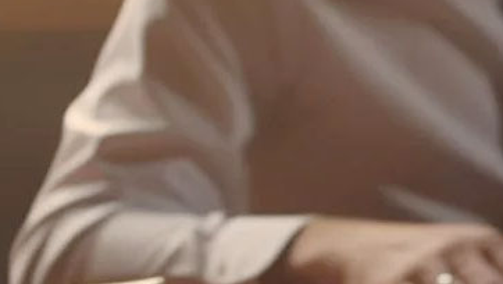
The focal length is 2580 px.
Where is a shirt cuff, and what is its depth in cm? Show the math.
Pixel: (248, 247)
Endpoints: (202, 276), (304, 215)
Size in the image = sqrt((304 - 202)^2 + (276 - 215)^2) = 119 px
Actual size ≈ 6.7 cm
Distance from the camera = focal length * actual size / size in the image = 2580 * 6.7 / 119 = 145.3 cm
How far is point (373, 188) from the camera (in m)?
1.729
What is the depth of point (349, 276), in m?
1.401
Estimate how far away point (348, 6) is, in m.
1.700
